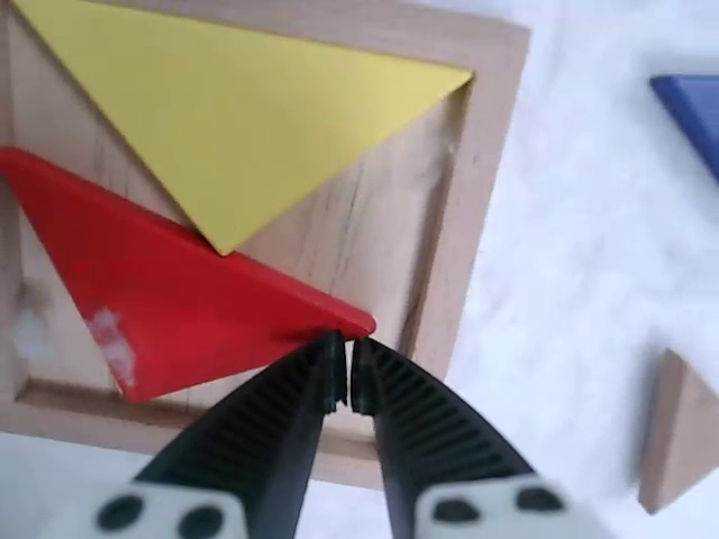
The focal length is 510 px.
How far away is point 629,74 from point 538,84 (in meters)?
0.022

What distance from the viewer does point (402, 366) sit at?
11.3 centimetres

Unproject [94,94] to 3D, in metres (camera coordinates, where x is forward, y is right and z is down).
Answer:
(0.119, -0.060, -0.039)

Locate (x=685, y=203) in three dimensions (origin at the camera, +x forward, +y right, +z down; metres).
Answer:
(0.136, 0.089, -0.015)

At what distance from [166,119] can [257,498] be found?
88mm

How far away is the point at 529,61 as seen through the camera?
0.125m

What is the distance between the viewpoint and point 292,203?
0.129 m

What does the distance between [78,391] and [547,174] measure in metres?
0.148

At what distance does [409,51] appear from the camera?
0.117 metres

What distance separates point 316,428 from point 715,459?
4.64 inches

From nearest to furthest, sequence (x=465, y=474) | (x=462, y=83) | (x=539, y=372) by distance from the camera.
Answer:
(x=465, y=474) < (x=462, y=83) < (x=539, y=372)

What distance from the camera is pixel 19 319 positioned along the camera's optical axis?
0.144 m

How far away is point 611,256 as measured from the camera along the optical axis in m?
0.141

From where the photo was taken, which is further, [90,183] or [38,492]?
[38,492]

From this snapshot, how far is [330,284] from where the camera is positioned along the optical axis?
5.58 inches

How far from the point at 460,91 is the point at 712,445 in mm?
122

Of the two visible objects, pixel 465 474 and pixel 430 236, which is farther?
pixel 430 236

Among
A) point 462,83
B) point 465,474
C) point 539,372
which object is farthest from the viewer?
point 539,372

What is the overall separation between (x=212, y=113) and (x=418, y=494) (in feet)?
0.307

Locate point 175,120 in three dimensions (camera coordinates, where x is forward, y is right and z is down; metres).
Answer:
(0.122, -0.042, -0.034)

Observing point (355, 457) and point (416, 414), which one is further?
point (355, 457)

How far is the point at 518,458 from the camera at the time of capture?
8.5cm

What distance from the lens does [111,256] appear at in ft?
0.444
